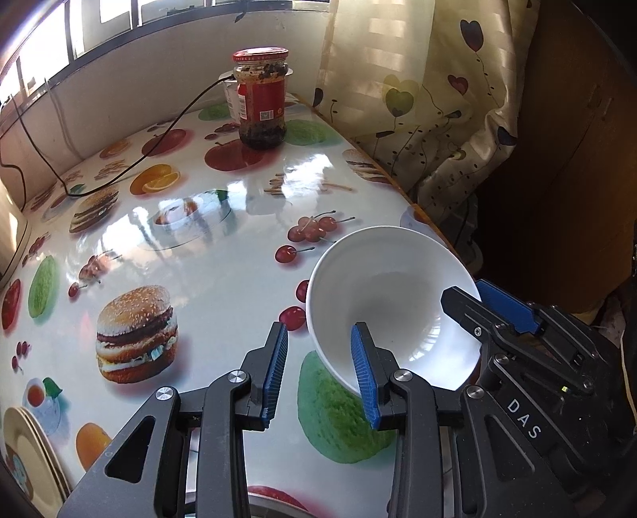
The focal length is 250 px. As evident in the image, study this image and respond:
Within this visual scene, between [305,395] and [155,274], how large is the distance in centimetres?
16.6

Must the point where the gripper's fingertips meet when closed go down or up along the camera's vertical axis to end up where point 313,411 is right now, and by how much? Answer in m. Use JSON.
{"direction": "down", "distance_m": 0.064}

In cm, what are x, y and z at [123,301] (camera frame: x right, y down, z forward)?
(-17.8, 3.1, 17.1)

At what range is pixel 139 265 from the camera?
192mm

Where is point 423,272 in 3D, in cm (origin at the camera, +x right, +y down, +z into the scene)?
(7.1, 0.3, 15.3)

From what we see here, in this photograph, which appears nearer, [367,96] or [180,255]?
[180,255]

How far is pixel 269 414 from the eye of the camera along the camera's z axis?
0.224 ft

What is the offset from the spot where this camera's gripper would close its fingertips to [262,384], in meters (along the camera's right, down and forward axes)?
(-0.018, 0.005, -0.057)

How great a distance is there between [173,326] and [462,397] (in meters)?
0.194

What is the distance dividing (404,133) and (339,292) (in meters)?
0.377

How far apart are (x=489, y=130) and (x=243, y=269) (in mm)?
485

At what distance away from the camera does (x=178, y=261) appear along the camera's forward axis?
0.199 m

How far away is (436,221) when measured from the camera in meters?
0.453

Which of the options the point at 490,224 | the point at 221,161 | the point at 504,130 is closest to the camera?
the point at 221,161

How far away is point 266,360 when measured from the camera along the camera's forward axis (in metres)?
0.088

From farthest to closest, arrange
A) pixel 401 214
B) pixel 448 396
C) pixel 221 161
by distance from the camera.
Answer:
pixel 221 161
pixel 401 214
pixel 448 396

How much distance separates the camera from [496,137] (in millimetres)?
322

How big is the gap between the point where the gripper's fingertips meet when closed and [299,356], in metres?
0.049

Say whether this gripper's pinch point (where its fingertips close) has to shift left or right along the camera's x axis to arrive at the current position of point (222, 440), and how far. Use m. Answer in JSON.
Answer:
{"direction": "left", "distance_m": 0.024}

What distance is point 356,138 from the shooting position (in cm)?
41.9

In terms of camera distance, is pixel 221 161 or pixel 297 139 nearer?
pixel 221 161

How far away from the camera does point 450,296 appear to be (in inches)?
5.29

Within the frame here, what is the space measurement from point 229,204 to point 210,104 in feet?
1.071

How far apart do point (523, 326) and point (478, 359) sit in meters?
0.045

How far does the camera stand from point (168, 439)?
0.152 feet

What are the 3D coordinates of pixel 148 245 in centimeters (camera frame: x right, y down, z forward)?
(-17.0, -2.2, 20.5)

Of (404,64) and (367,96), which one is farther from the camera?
(367,96)
